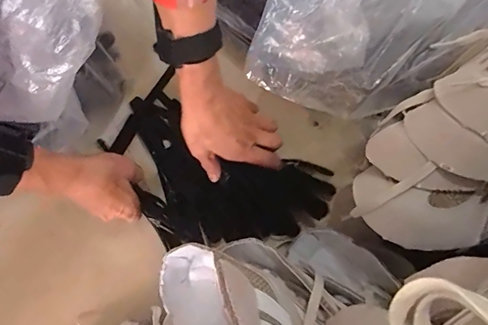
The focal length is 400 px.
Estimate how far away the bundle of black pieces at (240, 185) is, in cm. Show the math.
Opposite edges: (132, 98), (319, 220)
Real span ≈ 26.2 cm
Span in pixels = √((319 - 132)² + (220 - 98)²) = 223 px
Depth = focal length · real span / span in pixels = 400 · 26.2 / 223 = 47.0 cm
